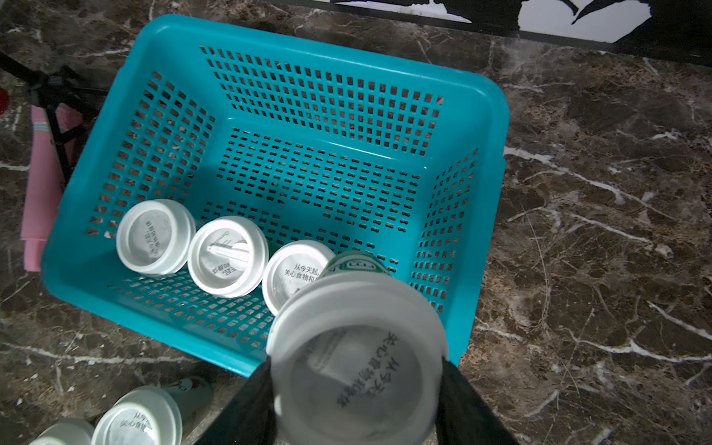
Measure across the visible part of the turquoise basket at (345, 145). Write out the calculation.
Real size: about 35.8 cm
Opposite edges: (76, 167), (487, 250)
Size in the image = sqrt((487 - 76)^2 + (250 - 167)^2) = 419 px
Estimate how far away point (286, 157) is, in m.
0.32
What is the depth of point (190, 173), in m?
0.31
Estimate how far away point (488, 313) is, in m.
0.27
